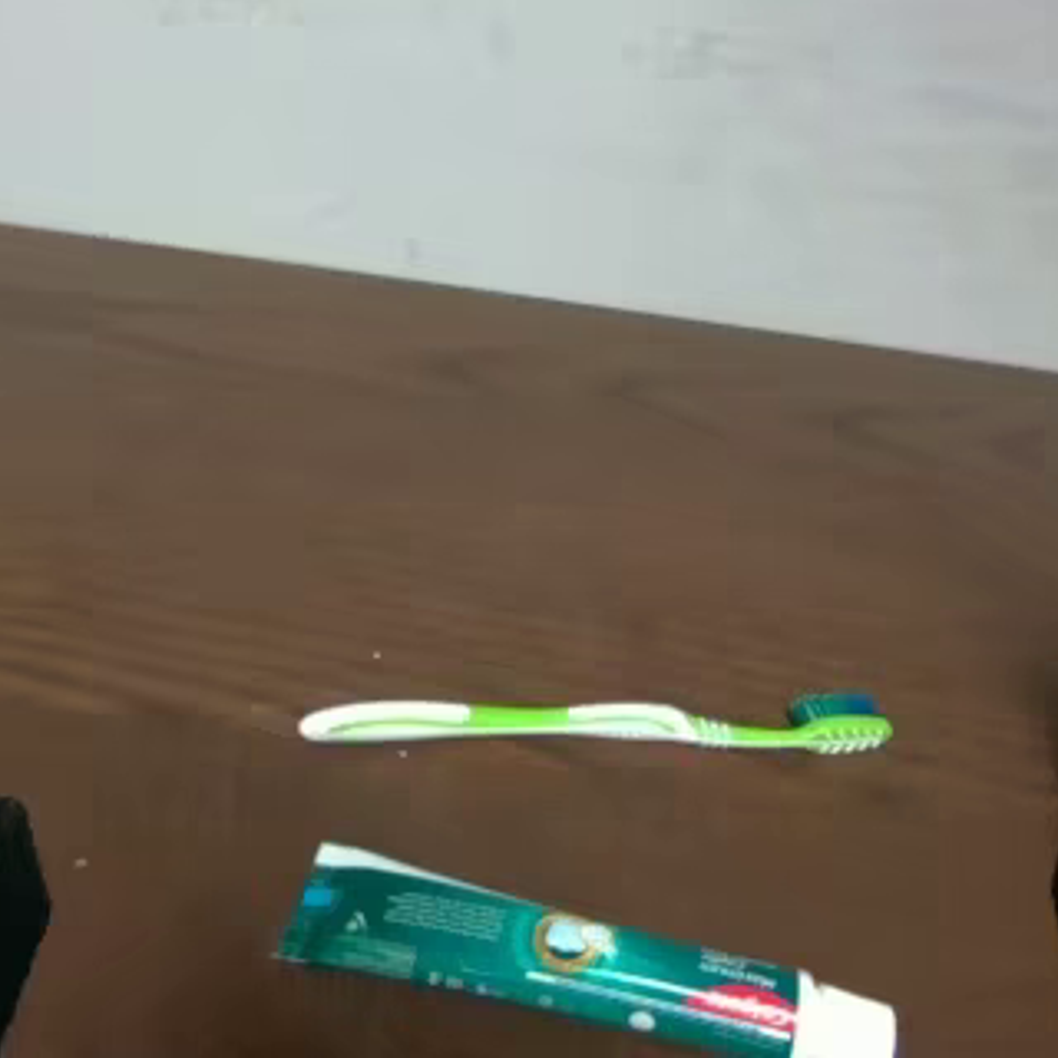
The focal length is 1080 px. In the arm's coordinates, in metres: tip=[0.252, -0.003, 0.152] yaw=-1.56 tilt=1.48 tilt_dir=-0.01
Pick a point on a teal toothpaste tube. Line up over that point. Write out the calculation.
Teal toothpaste tube: at (401, 924)
Going straight down, the gripper lands: below the image
Offset right in the image ≈ -0.005 m
Offset up in the image ≈ 0.099 m
Image right, in the arm's axes = (cos(yaw), sin(yaw)) = (cos(-1.56), sin(-1.56)) = (0.011, -1.000)
Image up, in the arm's axes = (-sin(yaw), cos(yaw)) = (1.000, 0.011)
Move = offset right × image right + offset up × image up = -0.005 × (0.011, -1.000) + 0.099 × (1.000, 0.011) = (0.099, 0.006) m
Goal = tip + move = (0.252, -0.003) + (0.099, 0.006) = (0.351, 0.003) m
Length of the move = √(0.099² + 0.006²) = 0.099 m
Lined up before the move (within 0.02 m)? 0.099 ≥ 0.02, so no
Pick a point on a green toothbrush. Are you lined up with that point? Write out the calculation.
Green toothbrush: at (834, 725)
Going straight down, the gripper lands: below the image
Offset right in the image ≈ 0.127 m
Offset up in the image ≈ 0.189 m
Image right, in the arm's axes = (cos(yaw), sin(yaw)) = (cos(-1.56), sin(-1.56)) = (0.011, -1.000)
Image up, in the arm's axes = (-sin(yaw), cos(yaw)) = (1.000, 0.011)
Move = offset right × image right + offset up × image up = 0.127 × (0.011, -1.000) + 0.189 × (1.000, 0.011) = (0.190, -0.125) m
Goal = tip + move = (0.252, -0.003) + (0.190, -0.125) = (0.442, -0.128) m
Length of the move = √(0.190² + (-0.125)²) = 0.227 m
Lined up (within 0.02 m)? 0.227 ≥ 0.02, so no
